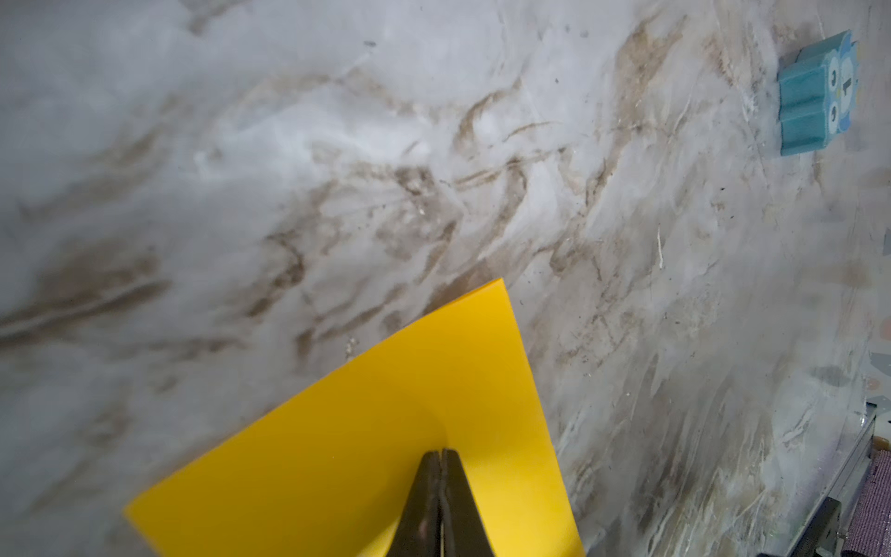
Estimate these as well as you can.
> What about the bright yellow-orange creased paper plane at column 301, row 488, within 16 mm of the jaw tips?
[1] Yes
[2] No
[2] No
